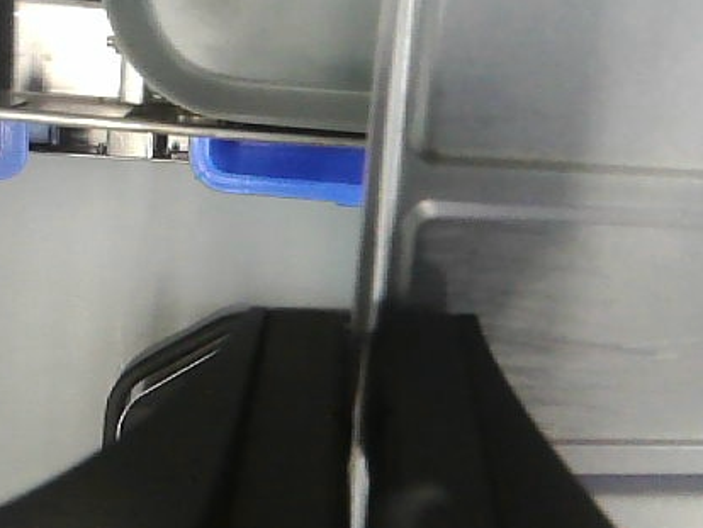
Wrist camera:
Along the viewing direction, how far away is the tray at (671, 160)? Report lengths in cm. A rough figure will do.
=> 14 cm
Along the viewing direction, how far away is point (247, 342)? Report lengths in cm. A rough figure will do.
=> 11 cm
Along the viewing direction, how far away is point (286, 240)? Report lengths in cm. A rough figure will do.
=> 106 cm
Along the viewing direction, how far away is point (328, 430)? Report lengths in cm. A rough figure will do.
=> 9 cm
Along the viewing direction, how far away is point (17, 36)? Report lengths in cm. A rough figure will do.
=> 25 cm
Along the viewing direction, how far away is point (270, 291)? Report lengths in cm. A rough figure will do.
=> 107 cm
